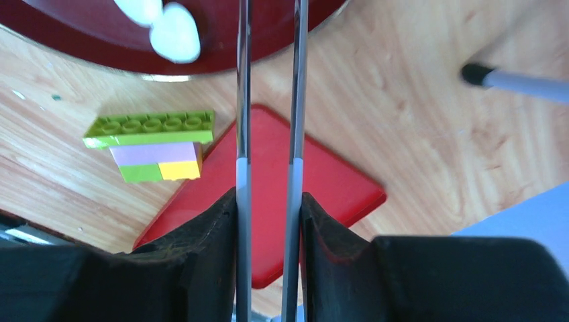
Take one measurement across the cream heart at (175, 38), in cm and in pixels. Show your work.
Actual span ≈ 3.2 cm
Edge pixels: (163, 56), (192, 17)
Span in the image = √((192 - 163)² + (56 - 17)²) = 49 px
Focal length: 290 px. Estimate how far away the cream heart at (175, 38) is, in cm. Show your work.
Distance from the camera = focal length · actual span / span in the image = 290 · 3.2 / 49 = 18.9 cm
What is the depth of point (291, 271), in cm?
11.7
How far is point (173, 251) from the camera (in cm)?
7.3
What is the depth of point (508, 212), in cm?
41.9
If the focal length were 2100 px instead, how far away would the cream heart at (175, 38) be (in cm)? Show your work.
Distance from the camera = focal length · actual span / span in the image = 2100 · 3.2 / 49 = 137.1 cm
